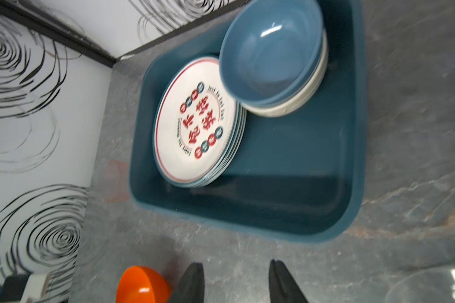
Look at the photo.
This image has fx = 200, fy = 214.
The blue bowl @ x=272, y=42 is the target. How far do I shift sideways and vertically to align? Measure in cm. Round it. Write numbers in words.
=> Right: five centimetres, then up: nine centimetres.
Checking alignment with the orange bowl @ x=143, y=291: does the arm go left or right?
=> Left.
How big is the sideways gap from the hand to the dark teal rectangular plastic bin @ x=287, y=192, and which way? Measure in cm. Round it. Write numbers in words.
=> Right: seven centimetres.
